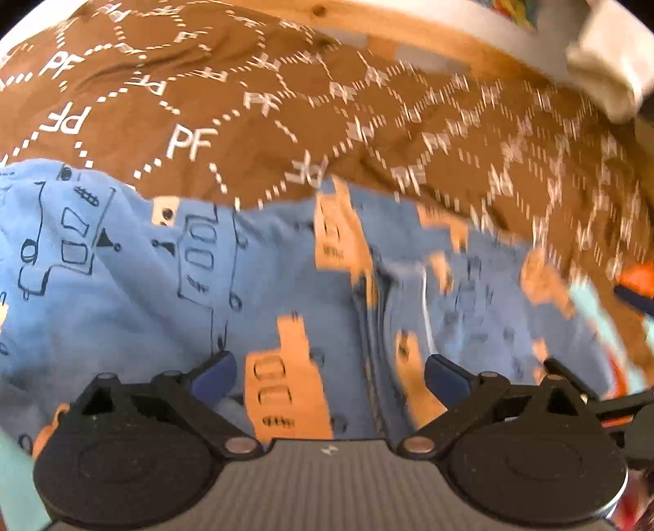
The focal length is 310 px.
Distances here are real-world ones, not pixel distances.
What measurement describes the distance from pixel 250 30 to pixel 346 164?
0.204 m

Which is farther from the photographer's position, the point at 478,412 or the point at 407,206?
the point at 407,206

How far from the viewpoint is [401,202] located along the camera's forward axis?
0.733ft

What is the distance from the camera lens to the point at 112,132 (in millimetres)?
146

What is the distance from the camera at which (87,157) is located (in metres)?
0.135

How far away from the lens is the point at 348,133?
25.4 centimetres

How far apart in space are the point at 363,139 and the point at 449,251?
132 mm

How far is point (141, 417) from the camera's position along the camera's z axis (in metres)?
0.062

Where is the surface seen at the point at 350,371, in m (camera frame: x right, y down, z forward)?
(0.010, 0.048, 0.165)

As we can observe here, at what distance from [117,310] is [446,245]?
22.1 cm

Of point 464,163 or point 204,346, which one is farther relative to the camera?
point 464,163

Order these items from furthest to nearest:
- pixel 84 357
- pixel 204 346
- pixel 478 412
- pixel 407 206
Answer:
pixel 407 206 > pixel 204 346 > pixel 84 357 > pixel 478 412

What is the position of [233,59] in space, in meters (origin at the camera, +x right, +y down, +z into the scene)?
(-0.100, -0.230, 0.235)

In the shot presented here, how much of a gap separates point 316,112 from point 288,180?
0.270 ft

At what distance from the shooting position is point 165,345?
0.128 meters

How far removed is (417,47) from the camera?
36.5cm

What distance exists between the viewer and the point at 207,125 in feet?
0.625

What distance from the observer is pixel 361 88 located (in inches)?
12.93

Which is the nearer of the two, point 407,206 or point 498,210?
point 407,206

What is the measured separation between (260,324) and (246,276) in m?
0.030

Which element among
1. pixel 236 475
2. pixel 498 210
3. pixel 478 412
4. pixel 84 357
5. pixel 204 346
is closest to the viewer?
pixel 236 475

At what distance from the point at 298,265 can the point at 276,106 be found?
5.80 inches

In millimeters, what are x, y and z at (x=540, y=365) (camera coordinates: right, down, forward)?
(153, 59, 180)
